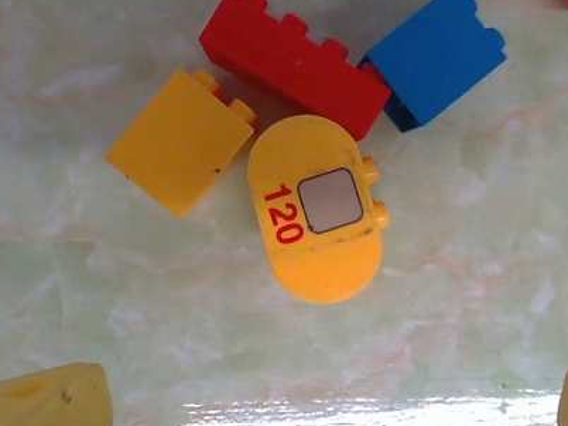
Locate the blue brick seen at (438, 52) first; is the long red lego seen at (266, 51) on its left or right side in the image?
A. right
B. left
B.
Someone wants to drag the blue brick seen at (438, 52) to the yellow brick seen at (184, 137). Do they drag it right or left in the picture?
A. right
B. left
B.
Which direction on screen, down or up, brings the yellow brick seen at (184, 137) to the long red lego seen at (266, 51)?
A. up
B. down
A.
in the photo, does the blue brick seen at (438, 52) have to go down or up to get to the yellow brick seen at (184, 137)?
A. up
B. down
B.
